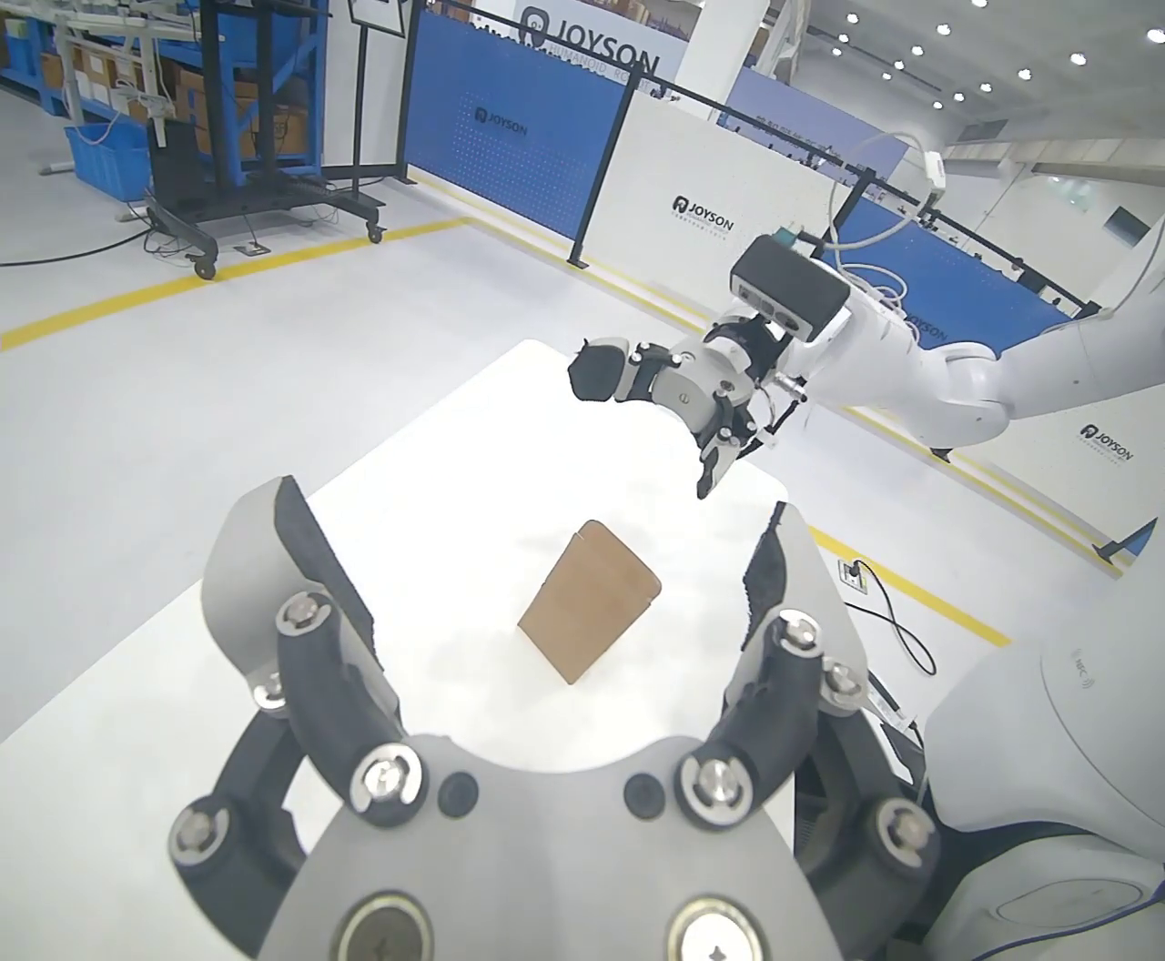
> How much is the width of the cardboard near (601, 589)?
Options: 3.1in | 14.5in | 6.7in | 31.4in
3.1in
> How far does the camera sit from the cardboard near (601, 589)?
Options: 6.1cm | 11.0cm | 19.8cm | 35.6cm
35.6cm
